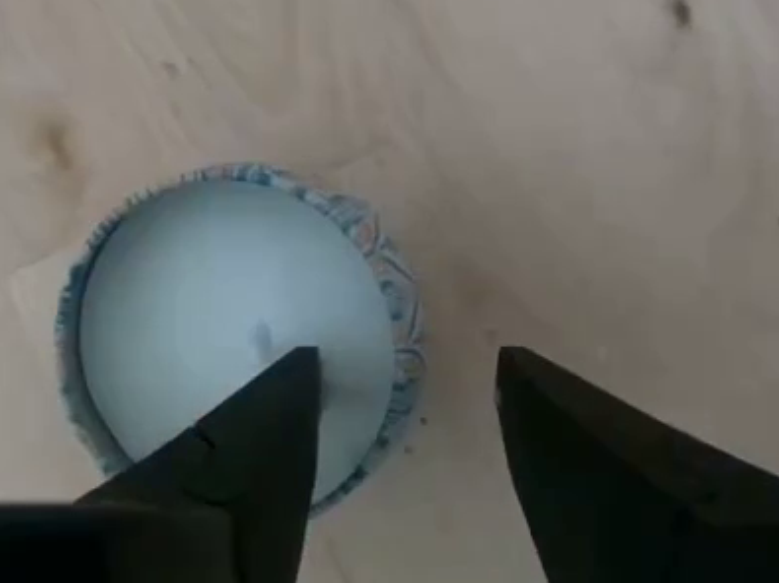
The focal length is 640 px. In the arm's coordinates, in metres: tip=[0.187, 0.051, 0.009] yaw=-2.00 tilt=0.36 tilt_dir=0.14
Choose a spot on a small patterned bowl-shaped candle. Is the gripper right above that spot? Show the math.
Small patterned bowl-shaped candle: at (233, 327)
Going straight down, the gripper lands at: (405, 371)
Error right in the image ~ -0.026 m
Error up in the image ~ 0.009 m
Image right, in the arm's axes = (cos(yaw), sin(yaw)) = (cos(-2.00), sin(-2.00)) = (-0.416, -0.909)
Image up, in the arm's axes = (-sin(yaw), cos(yaw)) = (0.909, -0.416)
Move = error right * image right + error up * image up = -0.026 * (-0.416, -0.909) + 0.009 * (0.909, -0.416) = (0.019, 0.020) m
Target = tip + move = (0.187, 0.051) + (0.019, 0.020) = (0.206, 0.071) m
Length of the move = sqrt(0.019**2 + 0.020**2) = 0.028 m
Lined up (within 0.02 m)? 0.028 >= 0.02, so no
